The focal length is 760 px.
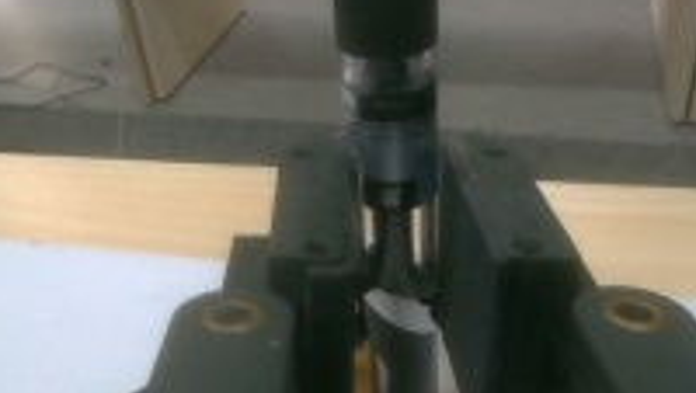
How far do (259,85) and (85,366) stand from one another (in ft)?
5.17

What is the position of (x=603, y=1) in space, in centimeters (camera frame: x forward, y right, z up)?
(205.7, 69.8, 53.5)

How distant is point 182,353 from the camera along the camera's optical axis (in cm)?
6.5

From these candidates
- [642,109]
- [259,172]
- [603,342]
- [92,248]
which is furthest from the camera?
[642,109]

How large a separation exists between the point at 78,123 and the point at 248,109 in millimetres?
409

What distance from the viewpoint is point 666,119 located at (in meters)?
1.58

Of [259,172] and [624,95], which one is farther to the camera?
[624,95]

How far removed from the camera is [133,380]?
0.924 feet

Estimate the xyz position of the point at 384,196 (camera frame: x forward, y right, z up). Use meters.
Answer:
(0.095, 0.004, 0.000)

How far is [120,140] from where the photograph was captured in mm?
1680

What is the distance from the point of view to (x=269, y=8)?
2.17 m

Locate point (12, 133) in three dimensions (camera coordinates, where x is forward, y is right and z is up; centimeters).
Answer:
(175.0, -79.2, 14.8)

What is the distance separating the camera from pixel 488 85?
1761 millimetres

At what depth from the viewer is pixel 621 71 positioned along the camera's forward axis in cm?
175.9

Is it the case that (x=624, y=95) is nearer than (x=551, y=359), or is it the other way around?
(x=551, y=359)

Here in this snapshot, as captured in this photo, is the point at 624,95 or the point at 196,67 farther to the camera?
the point at 196,67

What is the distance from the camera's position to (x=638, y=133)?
1552 mm

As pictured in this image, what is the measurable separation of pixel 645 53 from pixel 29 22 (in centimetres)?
176.8

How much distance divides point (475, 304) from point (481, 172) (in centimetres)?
1.8

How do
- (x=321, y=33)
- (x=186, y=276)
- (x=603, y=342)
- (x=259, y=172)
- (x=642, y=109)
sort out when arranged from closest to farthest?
(x=603, y=342)
(x=186, y=276)
(x=259, y=172)
(x=642, y=109)
(x=321, y=33)

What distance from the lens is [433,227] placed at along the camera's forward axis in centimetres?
9.8

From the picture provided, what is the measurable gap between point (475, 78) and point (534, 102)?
0.17m
